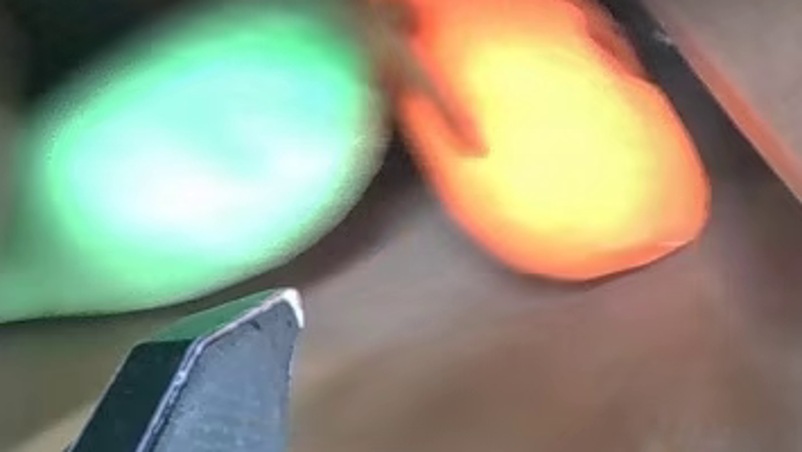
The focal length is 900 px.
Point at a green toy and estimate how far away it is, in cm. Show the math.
Position in the image: (188, 163)
Opposite edges: (9, 224), (376, 77)
Apparent size = sqrt((376 - 9)**2 + (224 - 77)**2) = 395 px
Real size ~ 7.2 cm
Depth = focal length * real size / apparent size = 900 * 7.2 / 395 = 16.4 cm
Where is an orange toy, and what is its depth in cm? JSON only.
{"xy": [541, 134], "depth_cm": 16.7}
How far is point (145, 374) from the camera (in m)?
0.08
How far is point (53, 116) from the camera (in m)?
0.16
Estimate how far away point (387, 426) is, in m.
0.17
